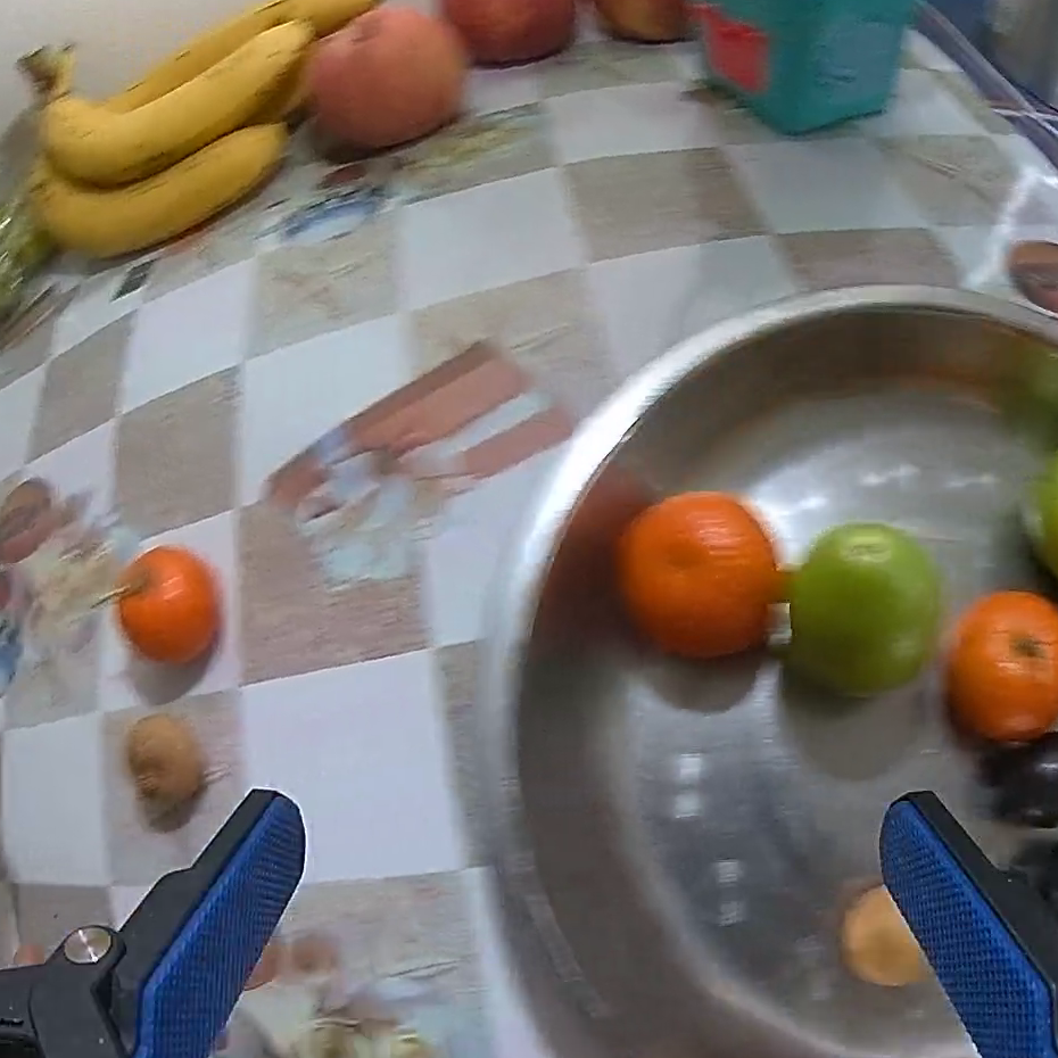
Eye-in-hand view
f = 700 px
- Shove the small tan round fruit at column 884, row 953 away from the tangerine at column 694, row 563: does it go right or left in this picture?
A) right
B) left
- A
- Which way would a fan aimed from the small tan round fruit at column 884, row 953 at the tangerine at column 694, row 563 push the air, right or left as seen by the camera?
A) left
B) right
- A
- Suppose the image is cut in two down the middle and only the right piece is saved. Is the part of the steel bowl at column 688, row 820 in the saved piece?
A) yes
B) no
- A
